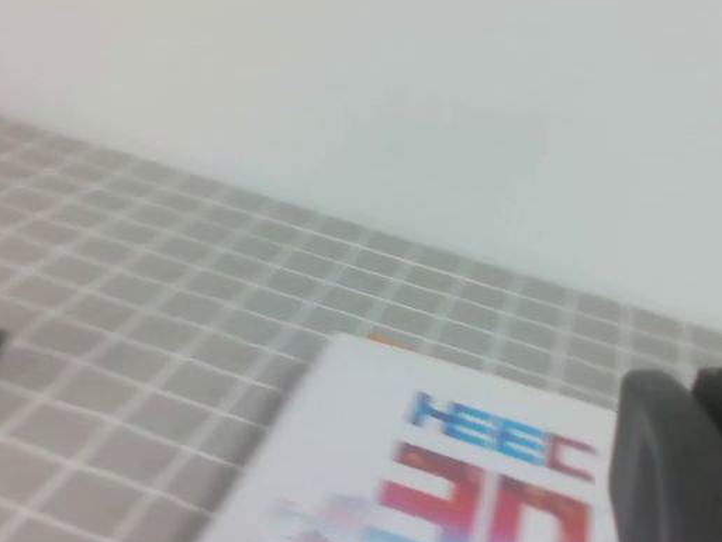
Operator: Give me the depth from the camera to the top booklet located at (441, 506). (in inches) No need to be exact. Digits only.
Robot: 15
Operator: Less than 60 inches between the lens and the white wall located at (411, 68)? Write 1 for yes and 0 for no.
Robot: 1
